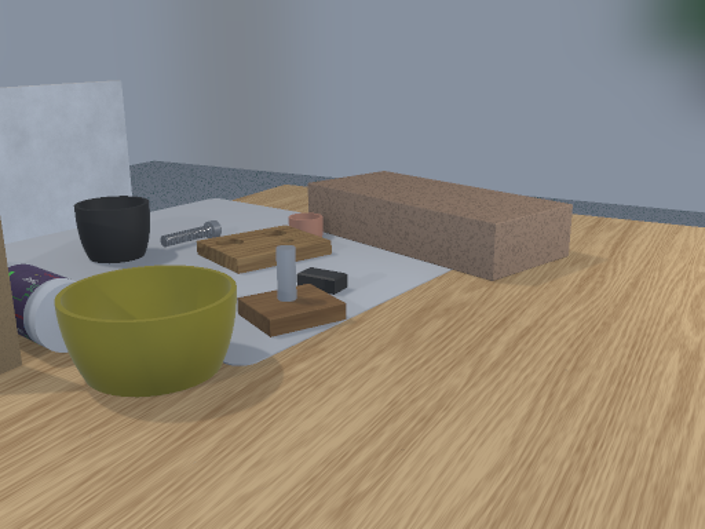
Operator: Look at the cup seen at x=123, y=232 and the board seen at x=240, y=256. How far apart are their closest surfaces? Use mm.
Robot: 45 millimetres.
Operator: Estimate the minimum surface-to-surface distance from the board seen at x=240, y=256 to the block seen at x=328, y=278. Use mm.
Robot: 58 millimetres.
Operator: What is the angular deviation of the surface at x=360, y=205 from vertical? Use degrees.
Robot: 0°.
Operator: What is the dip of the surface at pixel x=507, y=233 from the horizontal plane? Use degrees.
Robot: 90°.
